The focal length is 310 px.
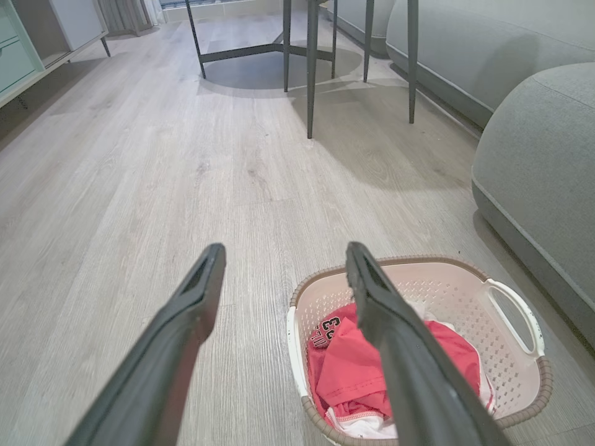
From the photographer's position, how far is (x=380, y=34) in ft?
5.13

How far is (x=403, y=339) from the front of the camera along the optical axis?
71 millimetres

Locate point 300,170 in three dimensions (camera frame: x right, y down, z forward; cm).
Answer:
(0.7, -16.3, 92.2)

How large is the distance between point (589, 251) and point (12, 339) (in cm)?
101.5

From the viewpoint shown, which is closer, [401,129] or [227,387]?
[227,387]

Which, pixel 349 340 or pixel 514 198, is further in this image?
pixel 514 198

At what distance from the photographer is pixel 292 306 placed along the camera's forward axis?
427 mm

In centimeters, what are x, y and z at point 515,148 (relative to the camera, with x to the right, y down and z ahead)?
(38.8, -13.3, 52.8)

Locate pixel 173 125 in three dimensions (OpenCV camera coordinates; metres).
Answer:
(-0.502, -0.396, 1.196)

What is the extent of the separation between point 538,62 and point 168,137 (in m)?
1.17

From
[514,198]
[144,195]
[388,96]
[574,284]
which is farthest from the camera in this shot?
[388,96]

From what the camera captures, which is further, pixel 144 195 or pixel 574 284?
pixel 144 195

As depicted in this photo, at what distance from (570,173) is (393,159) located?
0.52 metres

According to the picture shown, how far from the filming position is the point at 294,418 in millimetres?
451

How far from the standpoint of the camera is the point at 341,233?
72.4cm

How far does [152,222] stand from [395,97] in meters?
1.06

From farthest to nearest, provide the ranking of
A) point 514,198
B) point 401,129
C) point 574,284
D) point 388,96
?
point 388,96
point 401,129
point 514,198
point 574,284

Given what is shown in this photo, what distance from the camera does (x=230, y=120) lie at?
1200 millimetres

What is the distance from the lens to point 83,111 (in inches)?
53.72

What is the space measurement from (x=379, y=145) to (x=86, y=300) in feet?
2.97

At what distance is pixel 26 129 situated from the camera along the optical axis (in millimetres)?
1274

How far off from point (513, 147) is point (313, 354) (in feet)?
1.64

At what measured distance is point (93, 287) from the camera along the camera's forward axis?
2.161ft
